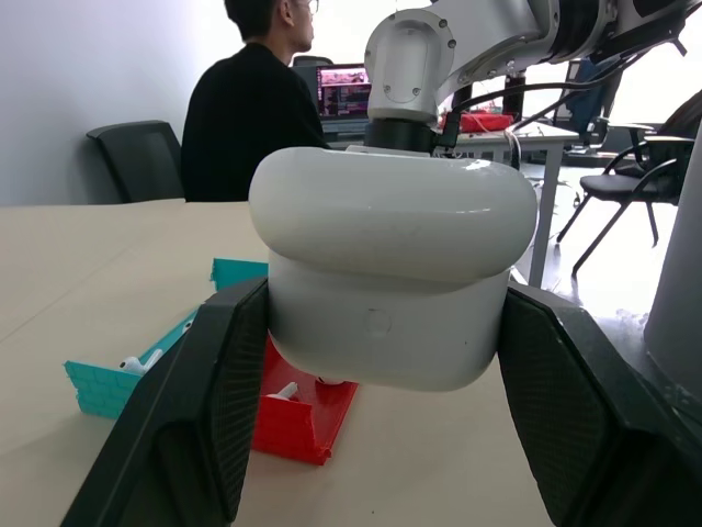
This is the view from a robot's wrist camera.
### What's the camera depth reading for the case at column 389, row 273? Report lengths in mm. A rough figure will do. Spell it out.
Eighty millimetres.

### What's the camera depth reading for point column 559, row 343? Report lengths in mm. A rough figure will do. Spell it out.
Sixty-nine millimetres.

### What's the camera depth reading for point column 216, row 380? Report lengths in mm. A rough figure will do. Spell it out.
Sixty-three millimetres.

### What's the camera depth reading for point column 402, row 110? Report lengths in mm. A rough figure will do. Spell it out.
Two hundred eighty-two millimetres.

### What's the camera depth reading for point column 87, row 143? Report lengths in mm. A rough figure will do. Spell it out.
Nine hundred ninety-five millimetres.

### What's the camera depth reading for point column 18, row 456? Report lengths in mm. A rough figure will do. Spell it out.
Two hundred forty-seven millimetres.

